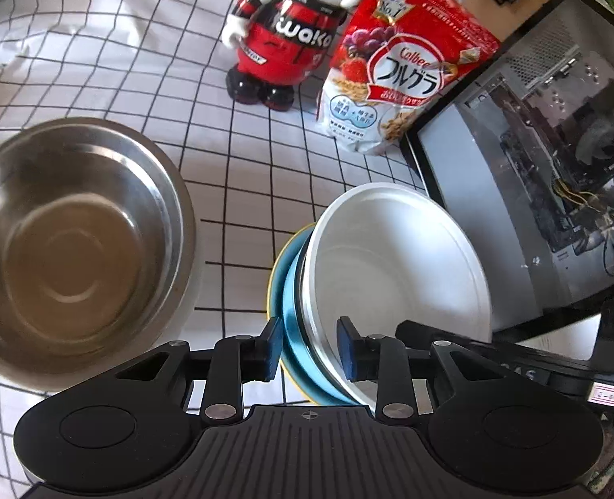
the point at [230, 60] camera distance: 0.332 m.
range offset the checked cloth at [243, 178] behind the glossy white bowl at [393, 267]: 0.098 m.
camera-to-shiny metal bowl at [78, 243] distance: 0.168 m.
